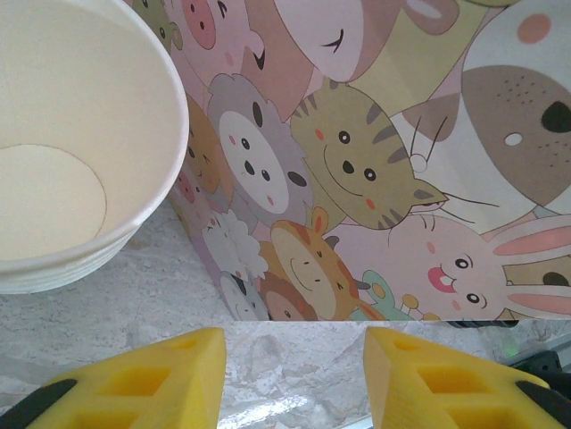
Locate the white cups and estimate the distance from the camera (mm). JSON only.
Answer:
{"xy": [62, 161], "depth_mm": 176}

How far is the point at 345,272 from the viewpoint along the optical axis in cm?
14.7

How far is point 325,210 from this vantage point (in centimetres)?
13.7

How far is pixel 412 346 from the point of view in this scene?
0.078m

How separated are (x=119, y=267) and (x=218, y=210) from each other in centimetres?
9.3

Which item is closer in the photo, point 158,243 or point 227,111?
point 227,111

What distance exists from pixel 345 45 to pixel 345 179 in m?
0.043

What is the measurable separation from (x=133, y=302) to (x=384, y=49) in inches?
9.00

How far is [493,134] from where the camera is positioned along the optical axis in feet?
0.267

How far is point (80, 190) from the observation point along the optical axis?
178 millimetres

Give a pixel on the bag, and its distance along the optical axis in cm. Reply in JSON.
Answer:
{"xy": [375, 161], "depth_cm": 10.9}

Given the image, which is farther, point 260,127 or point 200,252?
point 200,252

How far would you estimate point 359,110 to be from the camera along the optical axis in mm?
104

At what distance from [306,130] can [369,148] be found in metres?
0.026

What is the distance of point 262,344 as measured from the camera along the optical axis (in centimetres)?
28.5

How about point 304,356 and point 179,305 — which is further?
point 304,356

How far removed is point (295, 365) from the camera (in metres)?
0.295

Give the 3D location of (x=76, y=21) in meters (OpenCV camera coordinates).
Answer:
(-0.068, -0.061, 0.109)

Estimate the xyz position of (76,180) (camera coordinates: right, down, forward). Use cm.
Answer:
(-10.9, -1.7, 17.8)
